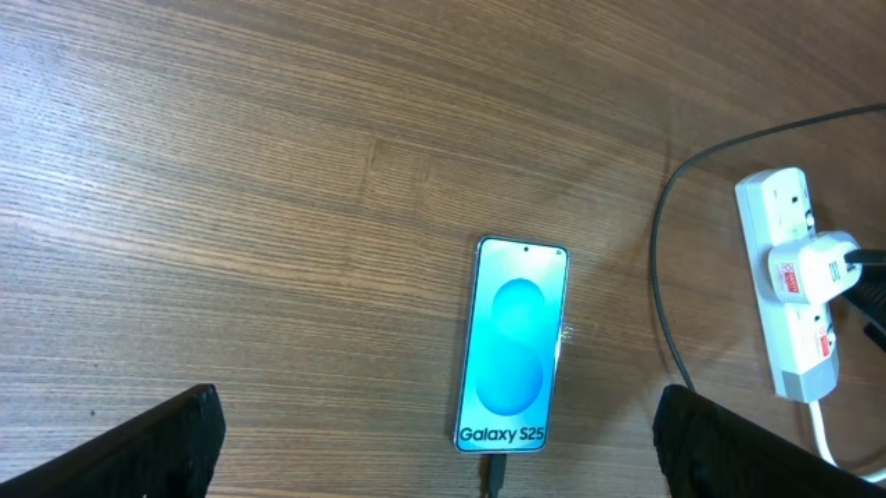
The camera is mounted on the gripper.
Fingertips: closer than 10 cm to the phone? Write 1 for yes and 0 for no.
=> 0
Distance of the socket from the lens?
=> 37 cm
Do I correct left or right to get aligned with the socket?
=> Right
